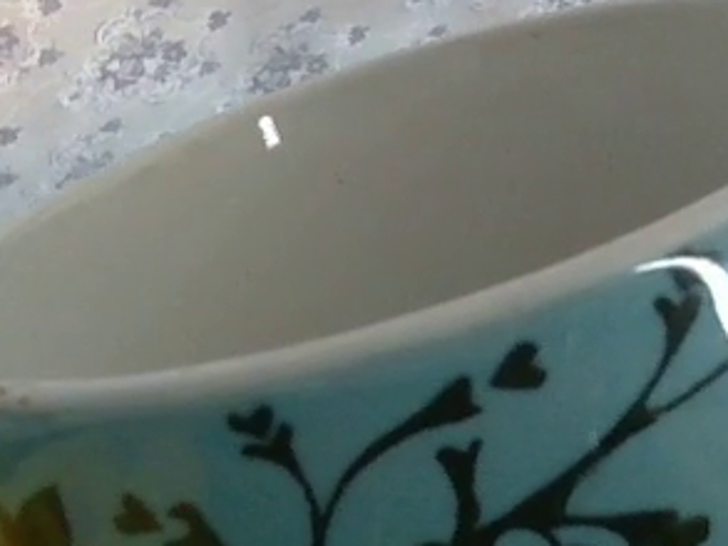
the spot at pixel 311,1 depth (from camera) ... 56.1 cm
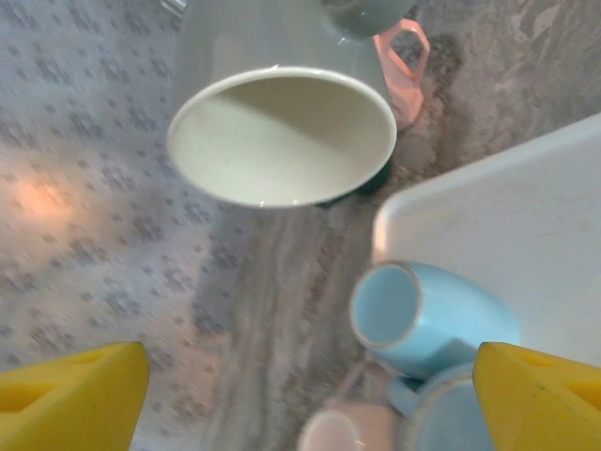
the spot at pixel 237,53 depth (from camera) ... 10.0 cm
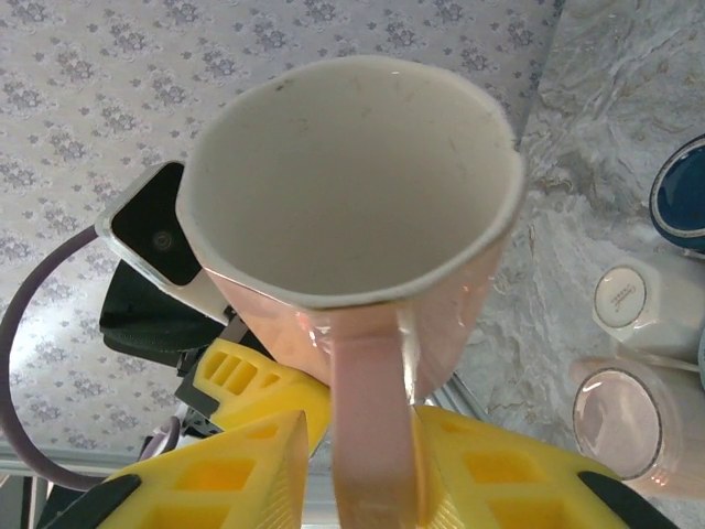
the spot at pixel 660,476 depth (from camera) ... 25.6 cm
